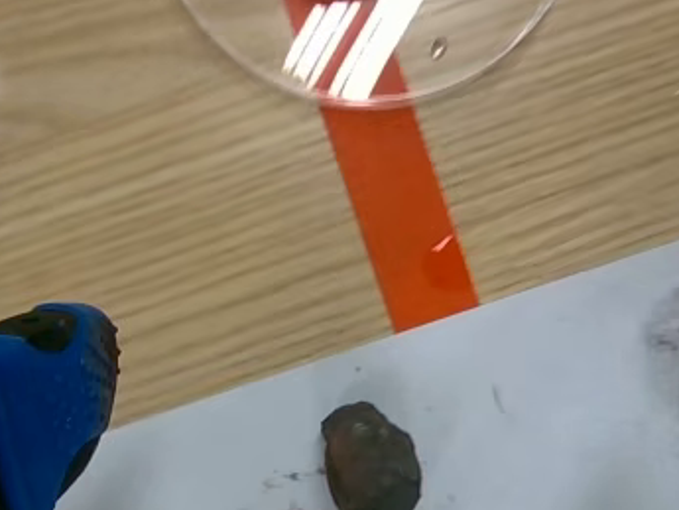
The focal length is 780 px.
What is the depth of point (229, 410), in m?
0.168
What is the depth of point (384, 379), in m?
0.170
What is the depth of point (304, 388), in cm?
16.9
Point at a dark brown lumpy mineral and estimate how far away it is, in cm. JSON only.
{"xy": [369, 455], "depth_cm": 15.3}
